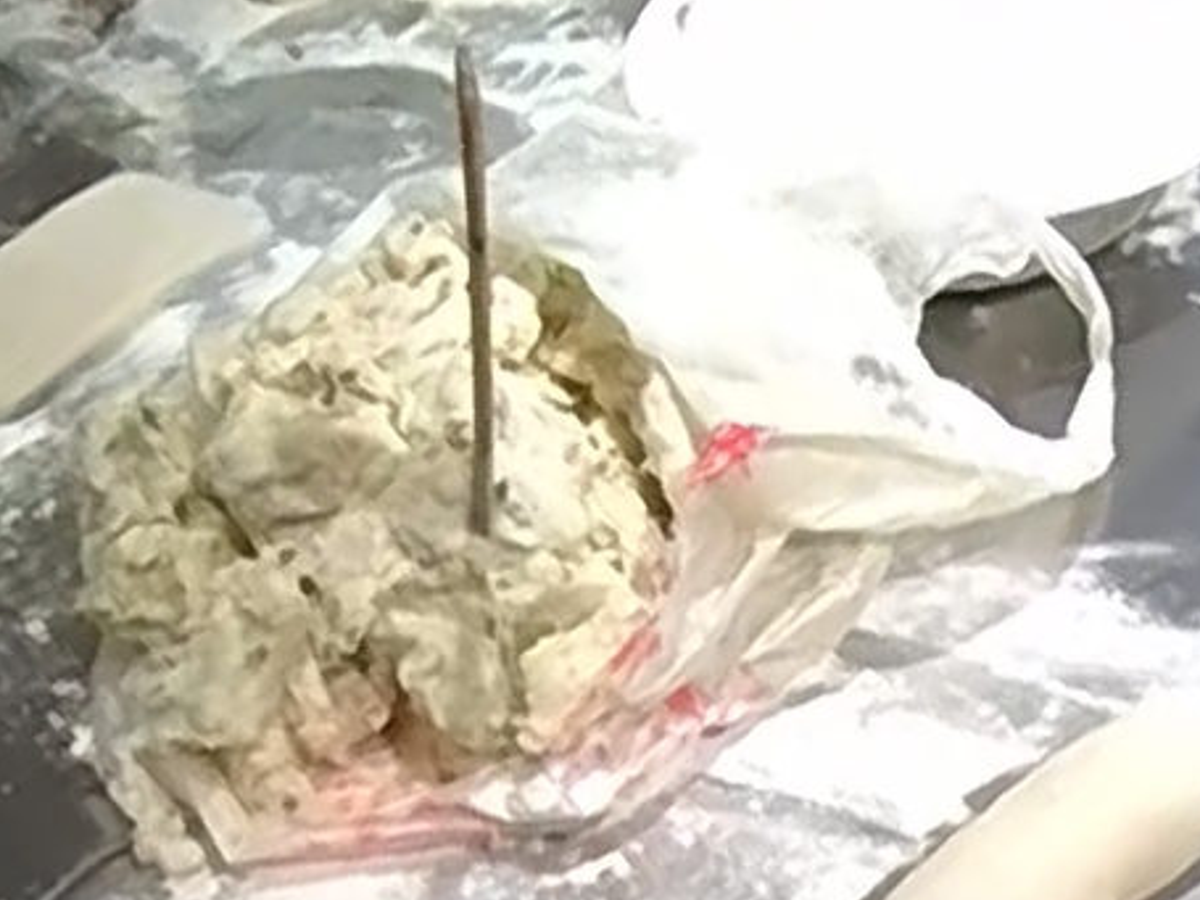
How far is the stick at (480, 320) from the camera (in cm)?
48.2
